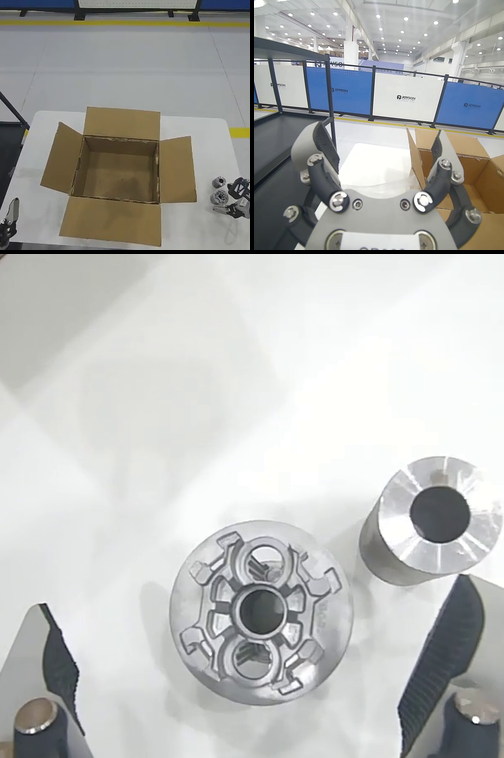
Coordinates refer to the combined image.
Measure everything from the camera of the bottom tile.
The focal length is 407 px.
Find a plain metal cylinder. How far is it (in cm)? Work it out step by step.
Pixel: (432, 531)
Edges: (413, 462), (442, 575)
Span in pixels = sqrt((442 - 413)**2 + (575 - 462)**2) = 117 px
True span ~ 3.7 cm
Distance = focal length * true span / span in pixels = 407 * 3.7 / 117 = 12.9 cm
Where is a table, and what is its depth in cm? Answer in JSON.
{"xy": [327, 333], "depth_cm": 18.2}
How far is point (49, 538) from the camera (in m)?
0.192
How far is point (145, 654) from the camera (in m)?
0.182
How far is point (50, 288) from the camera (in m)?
0.203
